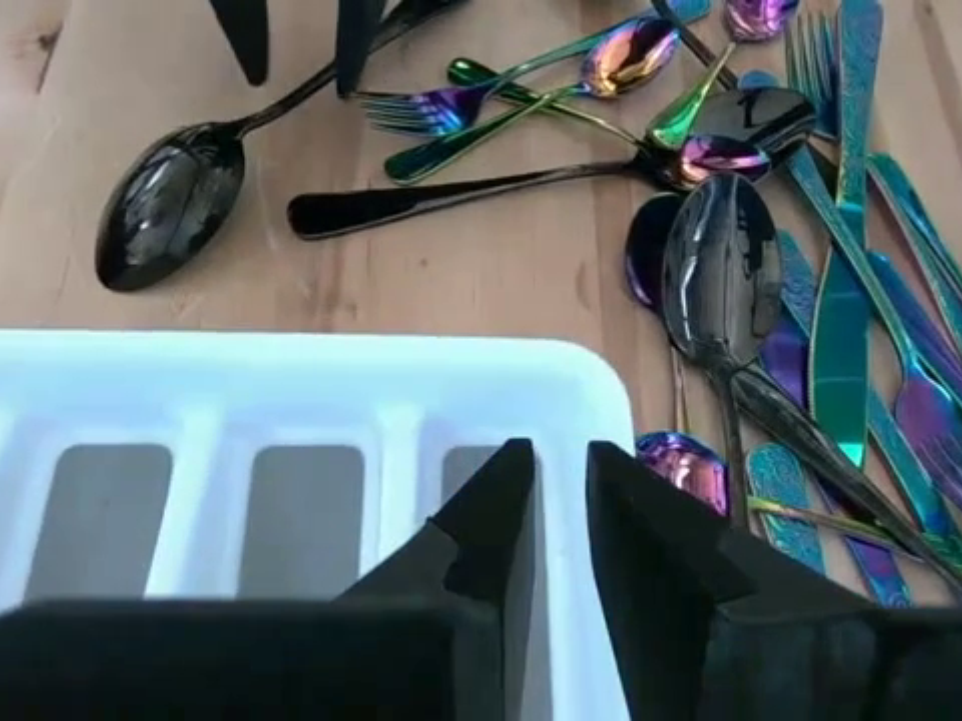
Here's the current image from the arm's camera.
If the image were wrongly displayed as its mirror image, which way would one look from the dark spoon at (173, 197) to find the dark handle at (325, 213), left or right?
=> Left.
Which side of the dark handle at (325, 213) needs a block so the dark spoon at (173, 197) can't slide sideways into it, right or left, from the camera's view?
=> Left.
